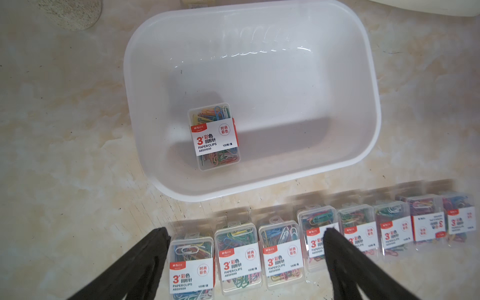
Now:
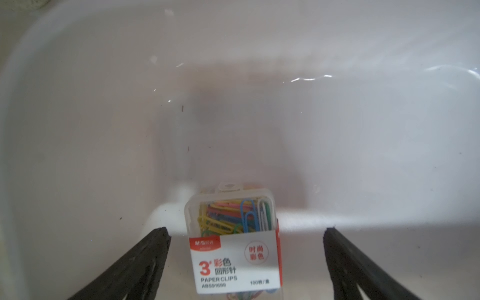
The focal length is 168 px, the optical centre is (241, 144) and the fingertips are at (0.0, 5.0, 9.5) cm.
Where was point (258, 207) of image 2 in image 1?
[223, 109]
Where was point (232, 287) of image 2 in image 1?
[214, 149]
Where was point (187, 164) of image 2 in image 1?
[185, 101]
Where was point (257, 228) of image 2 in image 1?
[223, 118]
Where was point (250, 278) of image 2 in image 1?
[222, 143]
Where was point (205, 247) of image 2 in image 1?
[199, 129]
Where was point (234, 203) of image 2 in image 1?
[211, 109]
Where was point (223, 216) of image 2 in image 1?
[206, 116]
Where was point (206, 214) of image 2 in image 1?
[198, 115]
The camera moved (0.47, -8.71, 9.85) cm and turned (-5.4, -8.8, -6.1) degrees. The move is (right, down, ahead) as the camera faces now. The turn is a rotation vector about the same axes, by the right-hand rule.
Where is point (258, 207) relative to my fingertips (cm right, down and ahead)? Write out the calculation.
Match in image 1: (223, 109)
Lens distortion: small
Corrected for the turn = (223, 109) rotated by (5.4, 8.8, 6.1) degrees = (253, 92)
Disparity in y = 92 − 207 = -115 px
Pixels from centre = 92 − 144 = -52 px
Depth = (focal length × move down − pixels from centre × move ahead) / disparity = (168 × (-8.71) − (-52) × 9.85) / (-115) = (-1463.28 − (-512.2)) / (-115) = -951.08 / (-115) = 8.3 cm
Right of the camera ≈ 0.9 cm
Down from the camera ≈ 2.9 cm
Offset = (right, down, depth) − fingertips = (0.9, 2.9, 8.3) − (0.0, 5.0, 9.5) = (0.9, -2.1, -1.2) cm
Between the fingers? no
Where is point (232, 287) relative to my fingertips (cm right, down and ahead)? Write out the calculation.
Match in image 1: (214, 149)
Lens distortion: small
Corrected for the turn = (214, 149) rotated by (5.4, 8.8, 6.1) degrees = (240, 132)
Disparity in y = 132 − 287 = -155 px
Pixels from centre = 132 − 144 = -12 px
Depth = (focal length × move down − pixels from centre × move ahead) / disparity = (168 × (-8.71) − (-12) × 9.85) / (-155) = (-1463.28 − (-118.2)) / (-155) = -1345.08 / (-155) = 8.7 cm
Right of the camera ≈ -0.5 cm
Down from the camera ≈ 6.9 cm
Offset = (right, down, depth) − fingertips = (-0.5, 6.9, 8.7) − (0.0, 5.0, 9.5) = (-0.5, 1.9, -0.8) cm
Between the fingers? maybe
